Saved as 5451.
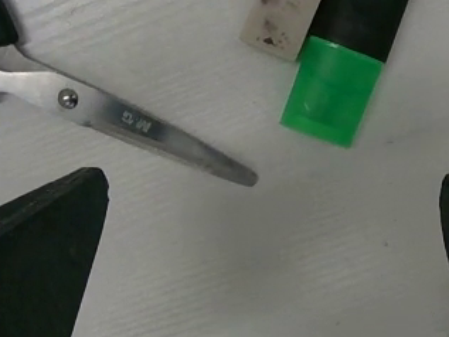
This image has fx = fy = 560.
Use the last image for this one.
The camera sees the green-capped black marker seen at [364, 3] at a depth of 6.8 in.
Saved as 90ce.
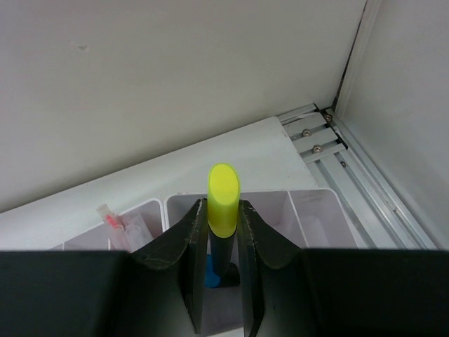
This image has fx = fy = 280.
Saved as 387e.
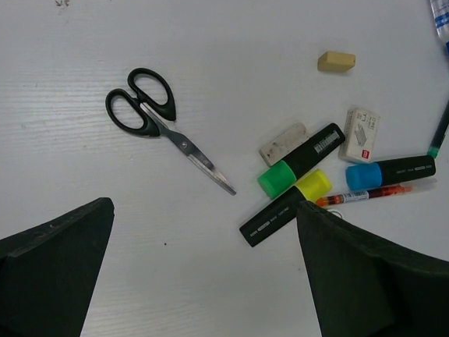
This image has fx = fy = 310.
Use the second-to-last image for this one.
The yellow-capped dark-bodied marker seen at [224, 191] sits 4.7 in from the camera.
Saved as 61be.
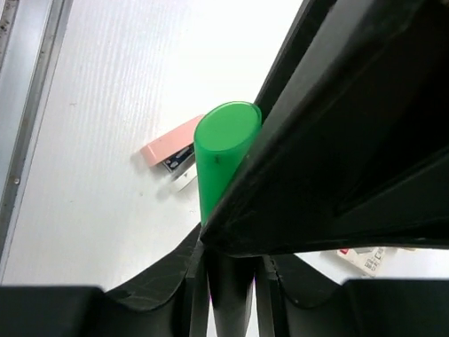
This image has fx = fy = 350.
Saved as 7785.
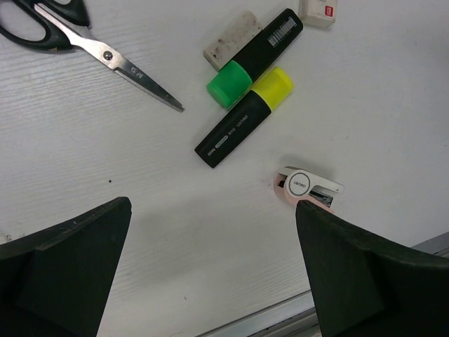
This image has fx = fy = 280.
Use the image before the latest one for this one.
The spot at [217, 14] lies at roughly 11.8 in from the camera.
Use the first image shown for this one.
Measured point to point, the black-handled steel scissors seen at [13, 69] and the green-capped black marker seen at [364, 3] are 4.8 in apart.
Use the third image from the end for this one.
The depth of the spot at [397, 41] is 14.0 in.
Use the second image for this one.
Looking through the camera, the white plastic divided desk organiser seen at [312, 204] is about 11.0 in away.
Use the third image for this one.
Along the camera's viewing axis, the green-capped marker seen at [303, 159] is 12.3 in out.
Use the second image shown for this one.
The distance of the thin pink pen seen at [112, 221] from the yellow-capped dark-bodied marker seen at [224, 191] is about 4.8 in.
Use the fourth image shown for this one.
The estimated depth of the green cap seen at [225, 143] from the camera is 3.4 in.
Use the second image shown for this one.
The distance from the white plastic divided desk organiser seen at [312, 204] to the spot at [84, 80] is 9.7 in.
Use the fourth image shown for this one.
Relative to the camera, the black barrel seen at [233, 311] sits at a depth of 5.0 in.
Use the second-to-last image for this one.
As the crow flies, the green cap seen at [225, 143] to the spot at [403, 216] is 1.7 in.
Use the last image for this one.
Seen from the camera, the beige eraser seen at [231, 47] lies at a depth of 9.0 in.
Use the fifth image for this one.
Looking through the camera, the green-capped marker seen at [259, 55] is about 9.1 in away.
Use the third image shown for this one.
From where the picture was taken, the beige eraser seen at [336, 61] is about 12.5 in away.
